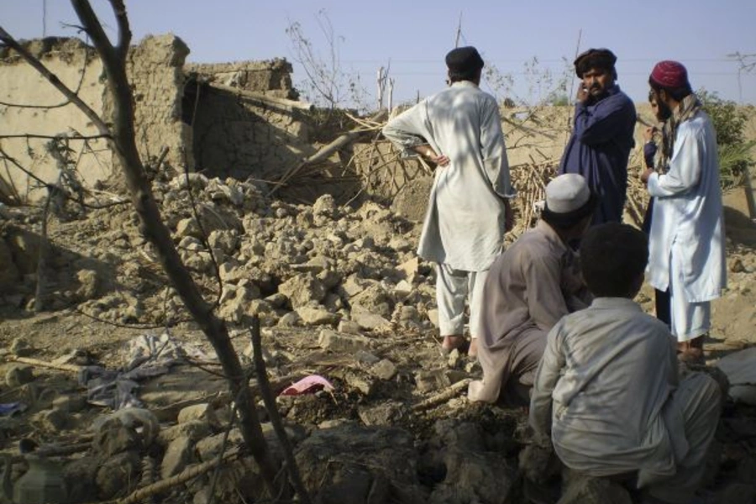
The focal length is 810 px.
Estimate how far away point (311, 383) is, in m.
3.865
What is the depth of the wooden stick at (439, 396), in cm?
382.2
